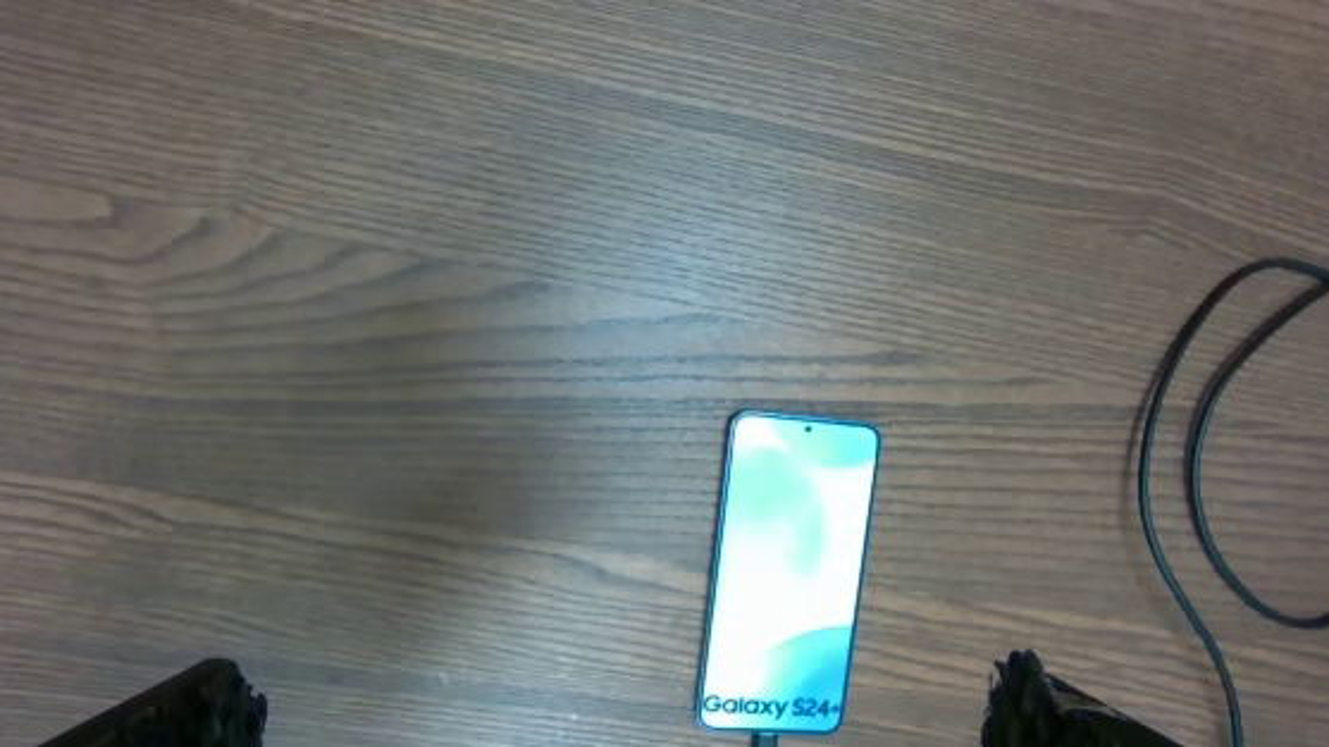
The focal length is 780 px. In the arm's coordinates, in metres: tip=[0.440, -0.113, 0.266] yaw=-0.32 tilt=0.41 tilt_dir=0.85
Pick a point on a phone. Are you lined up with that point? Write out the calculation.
Phone: pixel (802, 461)
Spot straight below the gripper: (531, 454)
Gap right in the image ≈ 0.128 m
Gap up in the image ≈ -0.003 m
Image right, in the arm's axes = (cos(yaw), sin(yaw)) = (cos(-0.32), sin(-0.32)) = (0.949, -0.315)
Image up, in the arm's axes = (-sin(yaw), cos(yaw)) = (0.315, 0.949)
Move = gap right × image right + gap up × image up = 0.128 × (0.949, -0.315) + (-0.003) × (0.315, 0.949) = (0.121, -0.043) m
New position = tip + move = (0.440, -0.113) + (0.121, -0.043) = (0.561, -0.156) m
Distance to move = √(0.121² + (-0.043)²) = 0.128 m
Lined up (within 0.02 m)? 0.128 ≥ 0.02, so no
